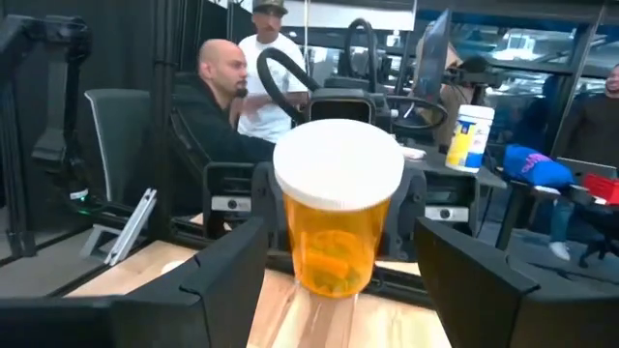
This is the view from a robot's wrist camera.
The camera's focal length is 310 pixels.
Input: The white cap near (338, 158) — how far ahead of the fingertips along the approach axis?
Output: 0.011 metres more.
Input: How far apart sideways are the gripper tips and the white cap near (338, 158), and in what direction?
Output: Something like 0.002 metres to the left.
